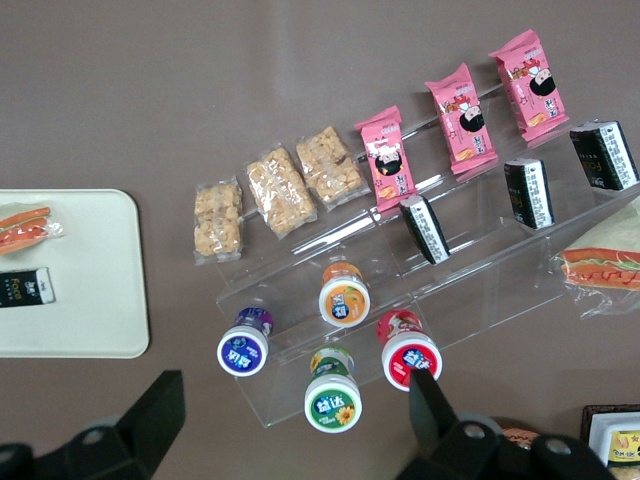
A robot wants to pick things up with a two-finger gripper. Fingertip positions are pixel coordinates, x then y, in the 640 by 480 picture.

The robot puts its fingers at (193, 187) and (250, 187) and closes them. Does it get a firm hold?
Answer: No

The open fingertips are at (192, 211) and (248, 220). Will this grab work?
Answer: Yes

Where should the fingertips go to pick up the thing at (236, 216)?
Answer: [[192, 222], [250, 220]]

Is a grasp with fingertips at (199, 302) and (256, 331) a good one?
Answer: No

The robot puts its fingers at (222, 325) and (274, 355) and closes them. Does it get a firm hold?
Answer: Yes

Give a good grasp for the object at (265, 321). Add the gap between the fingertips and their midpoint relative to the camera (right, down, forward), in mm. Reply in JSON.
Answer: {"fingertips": [[218, 328], [277, 355]], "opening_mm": 77, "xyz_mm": [-90, 121, 456]}

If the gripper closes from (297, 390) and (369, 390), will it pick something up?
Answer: Yes

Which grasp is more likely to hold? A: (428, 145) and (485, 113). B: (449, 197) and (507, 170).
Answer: A

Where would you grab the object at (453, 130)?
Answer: [[427, 144], [486, 111]]

